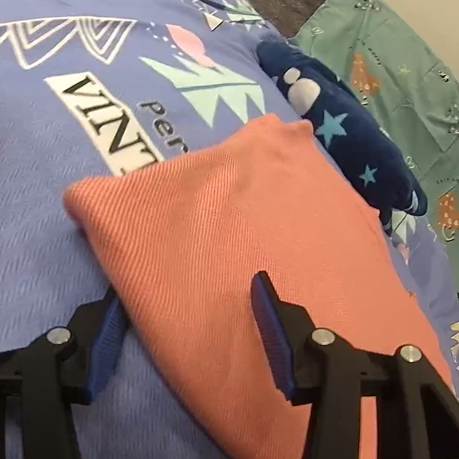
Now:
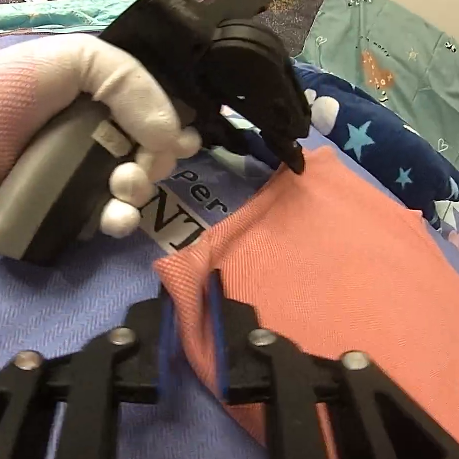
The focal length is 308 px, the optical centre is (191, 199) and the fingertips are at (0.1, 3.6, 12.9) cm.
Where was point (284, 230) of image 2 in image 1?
[240, 183]
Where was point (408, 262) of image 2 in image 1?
[358, 254]
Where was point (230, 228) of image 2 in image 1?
[187, 169]
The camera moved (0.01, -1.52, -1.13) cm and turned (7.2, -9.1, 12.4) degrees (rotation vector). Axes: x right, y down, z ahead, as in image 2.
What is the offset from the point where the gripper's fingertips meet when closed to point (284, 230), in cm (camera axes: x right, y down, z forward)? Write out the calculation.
Same point in image 1: (240, 183)
Lens distortion: small
Corrected for the turn = (240, 183) rotated by (-7.2, 9.1, -12.4) degrees = (291, 206)
Shift in y = 206 - 230 = -24 px
Pixels from centre = 206 - 199 = 7 px
Depth = (focal length * move down - pixels from centre * move ahead) / shift = (308 * (-1.52) - 7 * (-1.13)) / (-24) = (-468.16 - (-7.91)) / (-24) = -460.25 / (-24) = 19.2 cm
Right of the camera: about 6.0 cm
Down from the camera: about 2.0 cm
From the fingertips = (right, down, depth) - fingertips = (6.0, 2.0, 19.2) - (0.1, 3.6, 12.9) = (5.9, -1.6, 6.3) cm
Between the fingers? no
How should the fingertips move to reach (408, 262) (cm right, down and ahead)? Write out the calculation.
Same point in image 1: (358, 254)
Lens distortion: too large to triangulate
Depth: about 20.8 cm
Right of the camera: about 18.4 cm
Down from the camera: about 5.4 cm
From the fingertips = (right, down, depth) - fingertips = (18.4, 5.4, 20.8) - (0.1, 3.6, 12.9) = (18.3, 1.8, 7.9) cm
Between the fingers? no
